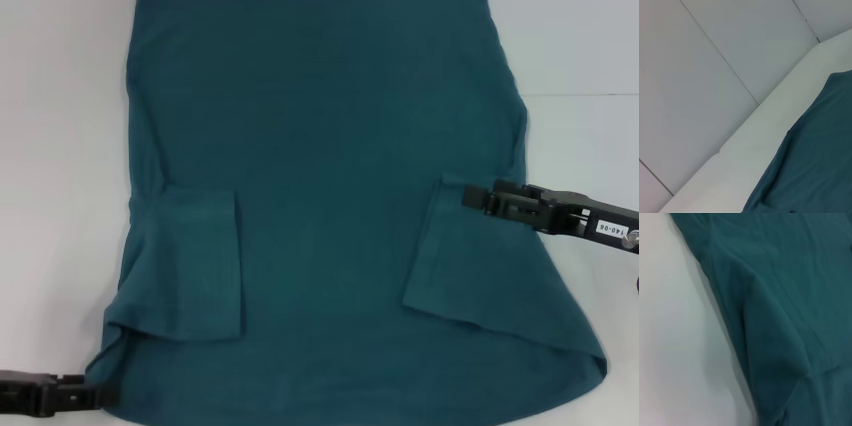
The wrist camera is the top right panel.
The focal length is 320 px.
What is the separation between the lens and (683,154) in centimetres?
92.6

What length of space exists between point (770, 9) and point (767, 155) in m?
0.631

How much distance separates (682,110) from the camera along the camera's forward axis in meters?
0.938

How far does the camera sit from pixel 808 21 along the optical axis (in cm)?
120.5

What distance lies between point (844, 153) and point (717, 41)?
0.640m

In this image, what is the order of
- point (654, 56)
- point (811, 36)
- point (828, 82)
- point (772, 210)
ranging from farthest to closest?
point (811, 36), point (654, 56), point (828, 82), point (772, 210)

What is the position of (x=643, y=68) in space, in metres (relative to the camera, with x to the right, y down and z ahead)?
(-0.270, -0.102, 0.893)

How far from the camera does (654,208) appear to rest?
0.870m

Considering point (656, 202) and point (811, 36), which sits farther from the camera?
point (811, 36)

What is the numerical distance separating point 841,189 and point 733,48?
0.705 m

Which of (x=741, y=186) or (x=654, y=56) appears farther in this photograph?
(x=654, y=56)

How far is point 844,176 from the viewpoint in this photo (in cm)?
44.7

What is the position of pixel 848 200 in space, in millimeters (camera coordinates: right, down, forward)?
(129, 118, 403)

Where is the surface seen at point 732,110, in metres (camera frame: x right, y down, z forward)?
(-0.040, 0.013, 1.024)

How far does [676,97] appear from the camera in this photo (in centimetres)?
93.2

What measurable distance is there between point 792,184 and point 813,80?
0.438 metres

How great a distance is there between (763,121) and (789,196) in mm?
410

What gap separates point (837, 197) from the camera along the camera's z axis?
1.386 ft

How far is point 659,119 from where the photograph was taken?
90.4 centimetres

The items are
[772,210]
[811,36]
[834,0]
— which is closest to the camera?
[772,210]

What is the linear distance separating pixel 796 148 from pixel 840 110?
114 millimetres

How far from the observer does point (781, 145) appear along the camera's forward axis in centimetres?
63.9

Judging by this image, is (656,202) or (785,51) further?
(785,51)
